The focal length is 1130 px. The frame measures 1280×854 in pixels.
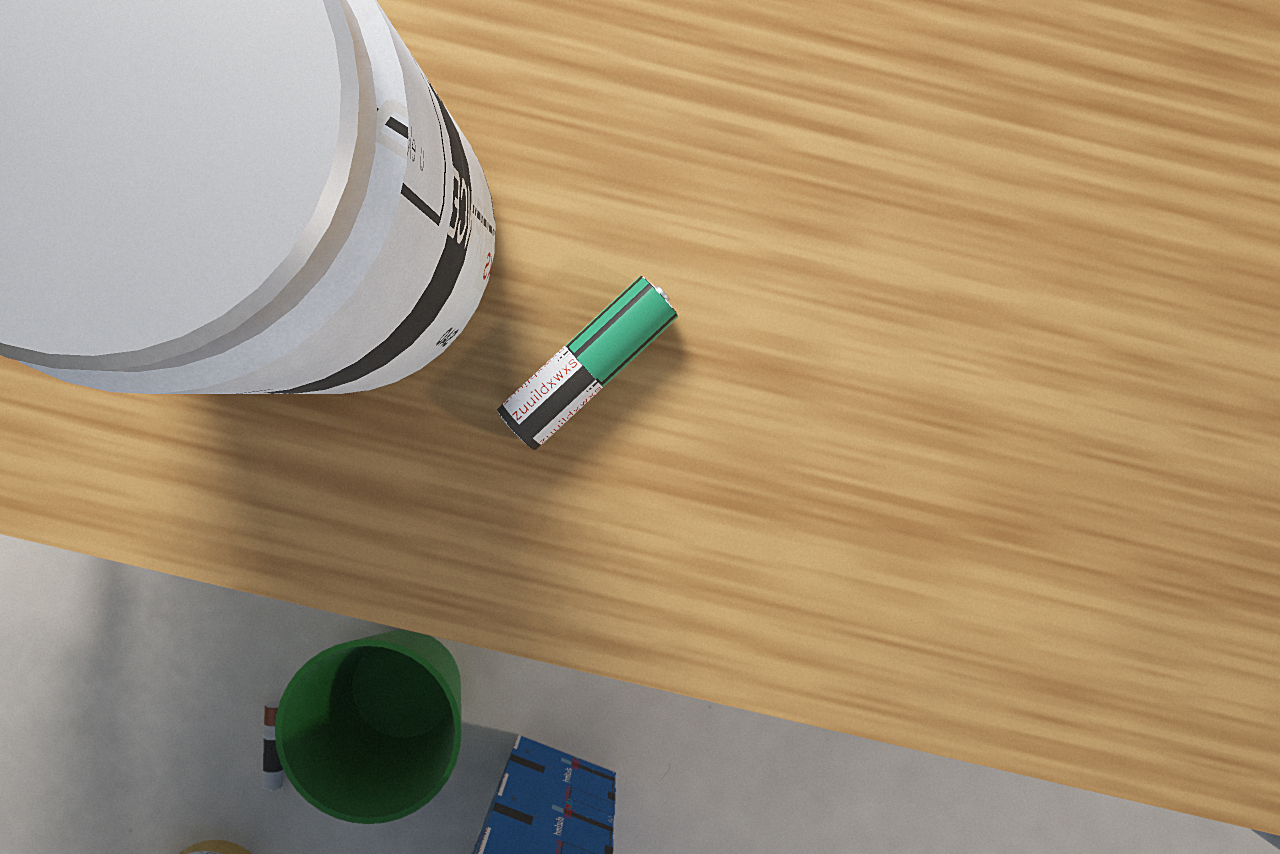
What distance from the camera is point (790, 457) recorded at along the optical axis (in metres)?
0.293

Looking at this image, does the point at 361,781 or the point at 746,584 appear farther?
the point at 361,781

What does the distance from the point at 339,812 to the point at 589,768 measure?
13.4 cm

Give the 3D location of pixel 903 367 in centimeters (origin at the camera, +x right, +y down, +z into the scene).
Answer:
(6.8, -1.5, 29.3)

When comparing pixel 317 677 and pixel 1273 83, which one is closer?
pixel 1273 83

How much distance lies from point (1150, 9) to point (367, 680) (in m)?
0.480

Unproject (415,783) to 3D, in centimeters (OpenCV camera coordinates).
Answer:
(-10.8, 17.2, 54.4)

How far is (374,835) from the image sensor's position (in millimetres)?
606

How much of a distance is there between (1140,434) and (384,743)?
430 mm

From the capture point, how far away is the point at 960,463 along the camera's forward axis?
11.56 inches

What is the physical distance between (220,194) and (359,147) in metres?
0.020

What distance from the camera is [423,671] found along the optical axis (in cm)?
59.9

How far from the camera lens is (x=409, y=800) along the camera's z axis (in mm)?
529

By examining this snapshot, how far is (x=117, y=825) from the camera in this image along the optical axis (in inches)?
23.81

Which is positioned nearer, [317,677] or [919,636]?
[919,636]

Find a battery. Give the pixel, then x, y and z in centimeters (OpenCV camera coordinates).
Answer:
(588, 362), at (-1.3, -1.6, 27.8)

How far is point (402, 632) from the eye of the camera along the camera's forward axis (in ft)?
1.900

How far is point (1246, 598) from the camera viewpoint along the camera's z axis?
0.969ft
